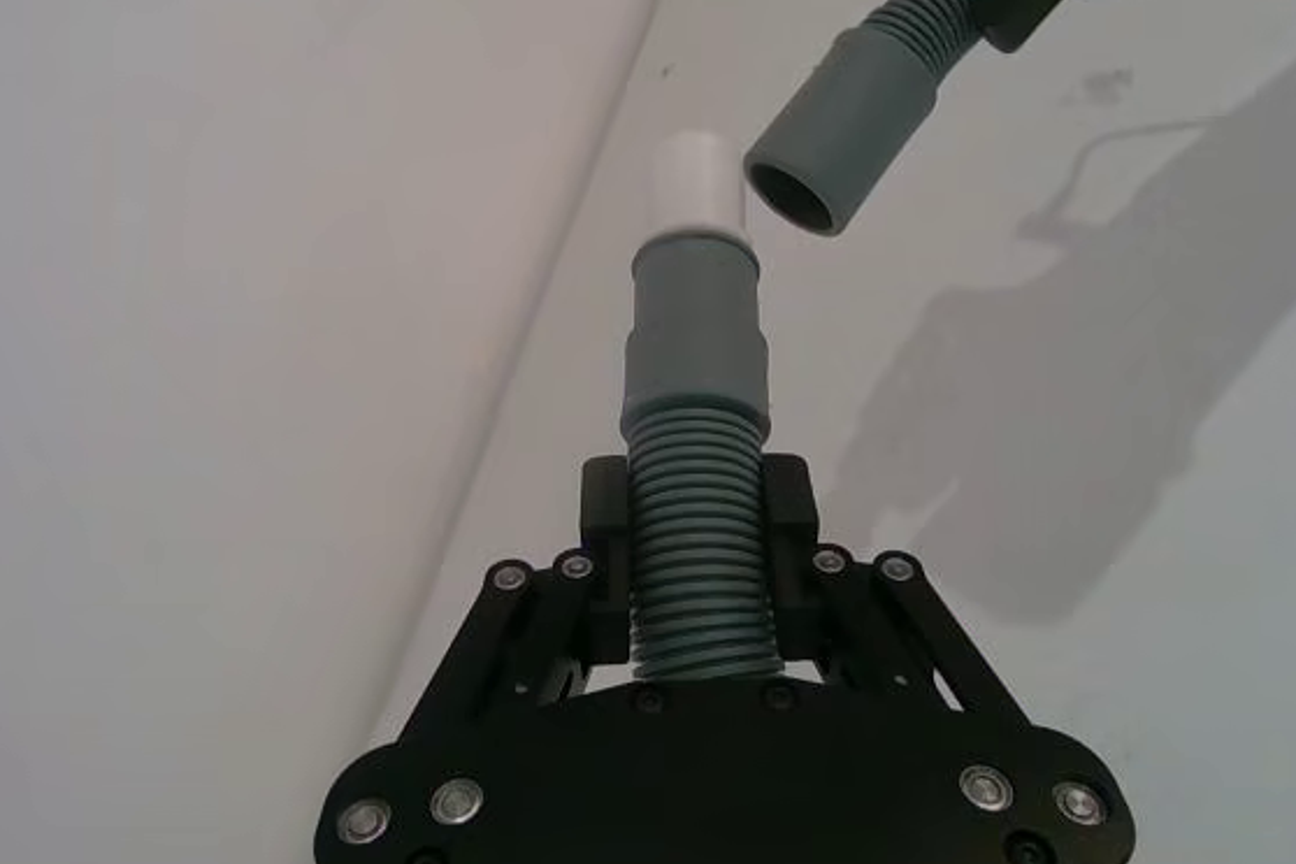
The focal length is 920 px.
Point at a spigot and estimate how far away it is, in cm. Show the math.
Position in the image: (697, 189)
Opposite edges: (652, 183), (745, 188)
Span in the image = √((745 - 652)² + (188 - 183)²) = 93 px
Actual span ≈ 1.7 cm
Distance from the camera = focal length · actual span / span in the image = 920 · 1.7 / 93 = 16.8 cm
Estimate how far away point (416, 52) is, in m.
0.423
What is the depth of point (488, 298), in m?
0.456
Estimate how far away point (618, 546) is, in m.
0.135
